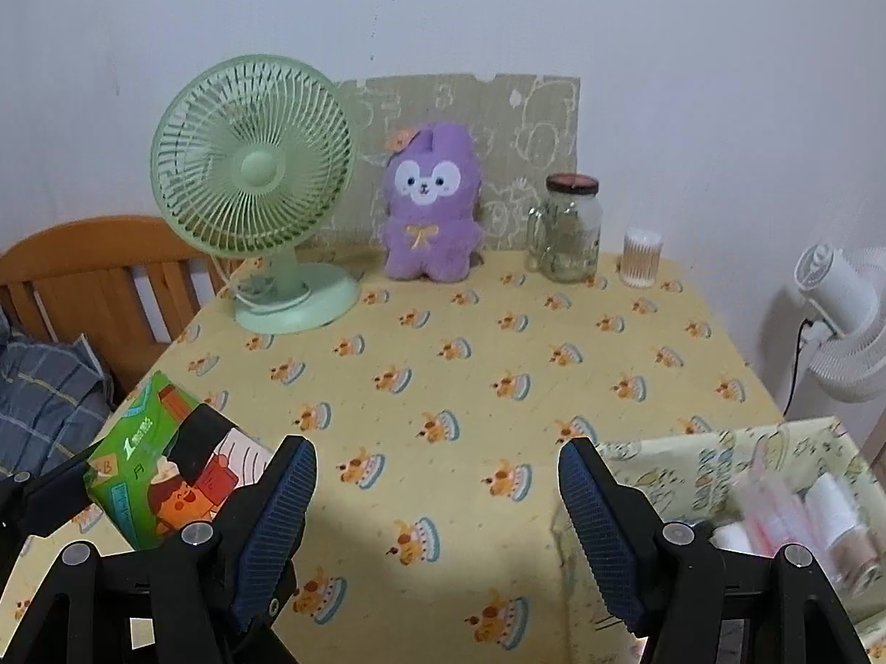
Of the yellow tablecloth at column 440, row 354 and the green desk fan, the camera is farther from the yellow tablecloth.
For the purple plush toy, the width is 12.3 centimetres.
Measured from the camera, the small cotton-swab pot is 55.8 centimetres away.
